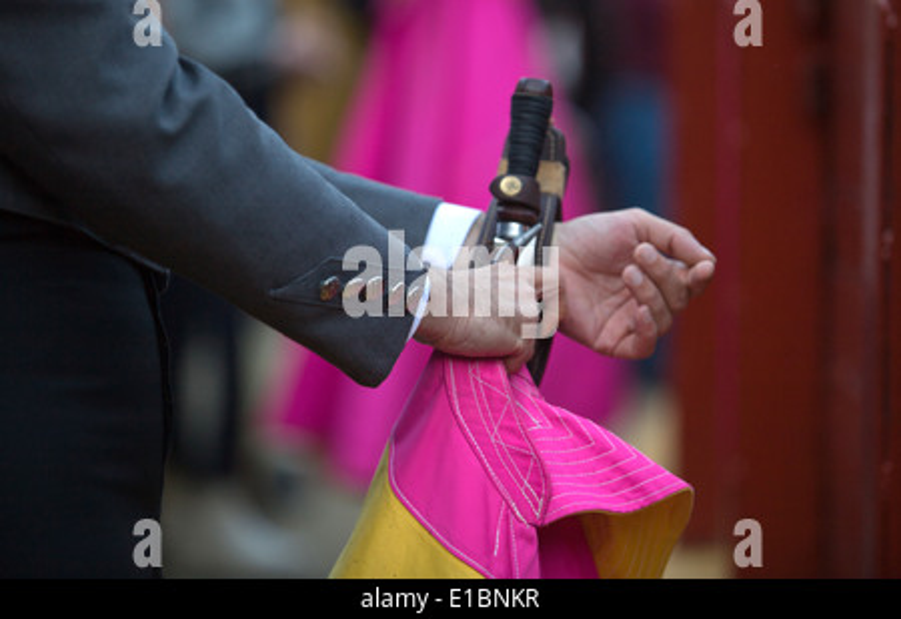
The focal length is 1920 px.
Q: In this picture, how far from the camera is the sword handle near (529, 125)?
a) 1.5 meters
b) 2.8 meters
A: a) 1.5 meters
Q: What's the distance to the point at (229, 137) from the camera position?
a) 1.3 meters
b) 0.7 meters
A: a) 1.3 meters
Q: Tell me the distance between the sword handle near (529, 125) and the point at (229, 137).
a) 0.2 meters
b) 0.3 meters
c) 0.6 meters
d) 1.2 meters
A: b) 0.3 meters
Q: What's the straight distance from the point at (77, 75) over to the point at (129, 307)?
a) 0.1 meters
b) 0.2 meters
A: b) 0.2 meters
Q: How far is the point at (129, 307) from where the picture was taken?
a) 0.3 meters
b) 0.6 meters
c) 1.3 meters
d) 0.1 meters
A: c) 1.3 meters
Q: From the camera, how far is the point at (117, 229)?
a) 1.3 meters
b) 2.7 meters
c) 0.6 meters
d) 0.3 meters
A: a) 1.3 meters
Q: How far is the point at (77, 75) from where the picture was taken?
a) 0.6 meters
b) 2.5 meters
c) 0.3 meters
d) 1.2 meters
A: d) 1.2 meters
